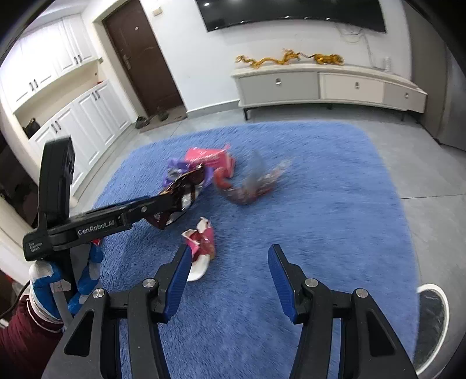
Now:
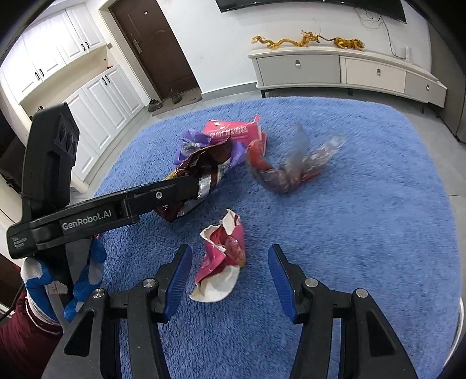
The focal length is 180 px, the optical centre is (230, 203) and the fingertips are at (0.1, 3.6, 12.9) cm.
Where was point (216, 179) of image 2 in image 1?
[194, 196]
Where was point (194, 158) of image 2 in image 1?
[177, 181]
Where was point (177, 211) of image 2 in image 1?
[166, 220]
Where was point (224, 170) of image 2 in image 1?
[200, 189]
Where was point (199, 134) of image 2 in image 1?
[181, 162]
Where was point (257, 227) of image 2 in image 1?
[224, 230]
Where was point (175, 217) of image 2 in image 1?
[165, 225]
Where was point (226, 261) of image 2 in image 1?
[199, 252]
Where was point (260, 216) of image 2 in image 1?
[226, 222]
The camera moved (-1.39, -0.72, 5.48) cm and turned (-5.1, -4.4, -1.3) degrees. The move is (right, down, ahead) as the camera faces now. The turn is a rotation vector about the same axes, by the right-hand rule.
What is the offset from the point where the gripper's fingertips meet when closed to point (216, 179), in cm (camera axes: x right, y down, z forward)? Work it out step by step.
Same point in image 1: (194, 196)
Lens distortion: small
Without the rotation = (194, 196) rotated by (5.1, 4.4, 1.3) degrees = (208, 179)
Disparity in x = 208 - 216 = -8 px, too small to triangulate
Depth ≈ 15.8 cm
Right of the camera = (x - centre x) × depth / focal length = (216 - 230) × 15.8 / 180 = -1.2 cm
Down from the camera = (y - centre y) × depth / focal length = (179 - 203) × 15.8 / 180 = -2.1 cm
From the fingertips = (right, down, depth) - fingertips = (-1.2, -2.1, 15.8) - (0.1, 3.6, 12.9) = (-1.3, -5.7, 2.9) cm
Between the fingers? no
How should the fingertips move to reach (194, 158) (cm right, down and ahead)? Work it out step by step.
Same point in image 1: (177, 181)
Lens distortion: small
Without the rotation = (177, 181) rotated by (5.1, 4.4, 1.3) degrees = (192, 164)
Disparity in y = 164 - 158 = 6 px, too small to triangulate
Depth ≈ 14.9 cm
Right of the camera ≈ -3.1 cm
Down from the camera ≈ -3.9 cm
From the fingertips = (right, down, depth) - fingertips = (-3.1, -3.9, 14.9) - (0.1, 3.6, 12.9) = (-3.2, -7.5, 2.0) cm
Between the fingers? no
